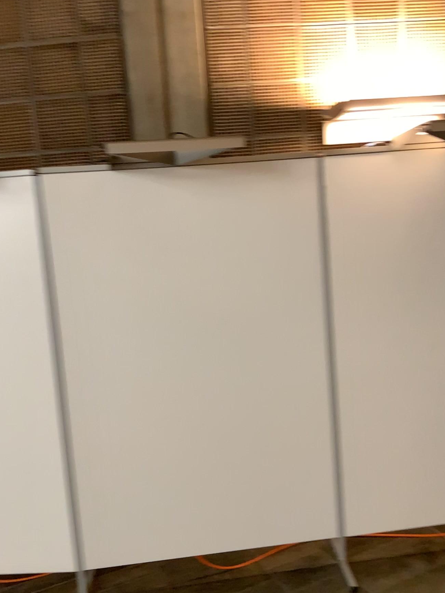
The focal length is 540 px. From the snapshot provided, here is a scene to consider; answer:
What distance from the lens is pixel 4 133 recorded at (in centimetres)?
263

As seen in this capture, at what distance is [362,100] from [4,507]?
97.2 inches

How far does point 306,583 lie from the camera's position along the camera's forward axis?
2.54m

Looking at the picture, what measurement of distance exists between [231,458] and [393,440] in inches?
30.5

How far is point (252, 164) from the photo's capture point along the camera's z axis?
2.39 m

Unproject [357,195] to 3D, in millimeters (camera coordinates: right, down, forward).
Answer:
(610, -457, 2445)

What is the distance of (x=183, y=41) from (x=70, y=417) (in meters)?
1.81

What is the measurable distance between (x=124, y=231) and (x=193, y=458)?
1.09m

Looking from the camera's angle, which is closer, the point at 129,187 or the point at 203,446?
the point at 129,187

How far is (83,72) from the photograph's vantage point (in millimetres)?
2577

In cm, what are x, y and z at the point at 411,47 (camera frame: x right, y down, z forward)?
(92, -122, 263)

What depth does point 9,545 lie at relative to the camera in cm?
257

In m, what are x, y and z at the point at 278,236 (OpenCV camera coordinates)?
(0.25, -0.27, 2.44)

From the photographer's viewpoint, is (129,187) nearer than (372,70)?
Yes

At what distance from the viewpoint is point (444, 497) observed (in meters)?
2.66

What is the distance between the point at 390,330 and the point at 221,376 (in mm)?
815

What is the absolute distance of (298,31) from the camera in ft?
8.46

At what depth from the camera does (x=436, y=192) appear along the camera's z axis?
8.15ft

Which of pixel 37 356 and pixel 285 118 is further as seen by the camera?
pixel 285 118

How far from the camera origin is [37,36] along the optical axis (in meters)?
2.56

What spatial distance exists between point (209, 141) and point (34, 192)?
80cm
